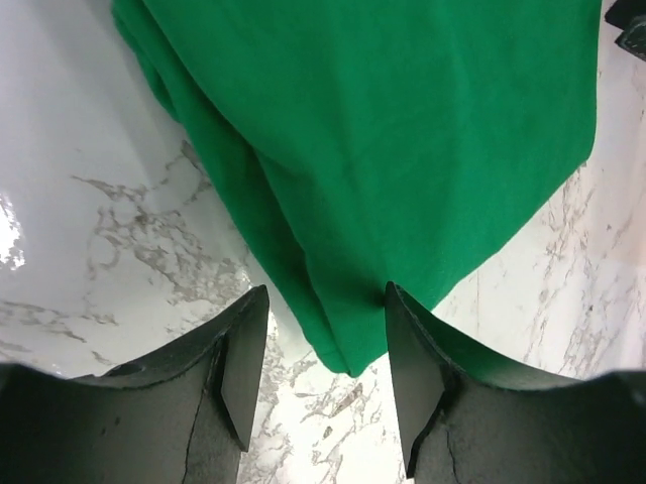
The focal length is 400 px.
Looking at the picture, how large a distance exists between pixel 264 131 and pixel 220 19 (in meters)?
0.034

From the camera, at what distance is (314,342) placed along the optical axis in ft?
0.557

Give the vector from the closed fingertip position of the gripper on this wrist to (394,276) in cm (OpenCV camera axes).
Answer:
(3.0, -0.4, 2.2)

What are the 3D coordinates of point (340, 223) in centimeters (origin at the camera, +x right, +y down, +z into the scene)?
(0.4, -0.8, 14.8)

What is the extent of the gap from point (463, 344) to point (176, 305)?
115mm

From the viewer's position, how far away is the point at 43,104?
0.390 ft

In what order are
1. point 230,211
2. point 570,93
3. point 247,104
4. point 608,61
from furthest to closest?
point 608,61
point 570,93
point 230,211
point 247,104

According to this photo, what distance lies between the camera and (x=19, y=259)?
12.7cm

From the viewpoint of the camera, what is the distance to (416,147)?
16.2cm

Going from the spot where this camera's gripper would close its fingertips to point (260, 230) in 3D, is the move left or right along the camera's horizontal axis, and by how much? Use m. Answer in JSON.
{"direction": "left", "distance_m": 0.024}

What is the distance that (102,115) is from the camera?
12.8 cm

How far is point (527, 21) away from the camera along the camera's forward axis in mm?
190

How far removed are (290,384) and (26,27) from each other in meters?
0.175

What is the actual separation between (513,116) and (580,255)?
0.195 m

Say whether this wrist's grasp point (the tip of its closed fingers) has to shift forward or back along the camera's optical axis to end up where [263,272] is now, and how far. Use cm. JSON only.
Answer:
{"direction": "forward", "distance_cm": 2.7}

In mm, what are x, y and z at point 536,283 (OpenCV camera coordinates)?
(163, 32, 308)

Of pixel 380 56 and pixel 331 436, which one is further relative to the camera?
pixel 331 436

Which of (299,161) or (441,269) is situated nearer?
(299,161)

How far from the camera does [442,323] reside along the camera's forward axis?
0.345ft

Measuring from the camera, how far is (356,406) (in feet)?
0.770

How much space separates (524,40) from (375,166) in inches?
4.40

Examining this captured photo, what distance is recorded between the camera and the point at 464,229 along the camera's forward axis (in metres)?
0.194

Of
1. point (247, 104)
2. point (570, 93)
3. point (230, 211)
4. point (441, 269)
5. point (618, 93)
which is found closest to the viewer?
point (247, 104)

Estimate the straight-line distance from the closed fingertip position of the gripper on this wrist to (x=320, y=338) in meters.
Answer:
0.030

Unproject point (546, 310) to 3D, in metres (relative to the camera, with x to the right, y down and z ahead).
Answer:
(0.183, 0.056, 0.330)

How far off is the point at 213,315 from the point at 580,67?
9.58 inches

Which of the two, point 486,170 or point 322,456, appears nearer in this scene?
point 486,170
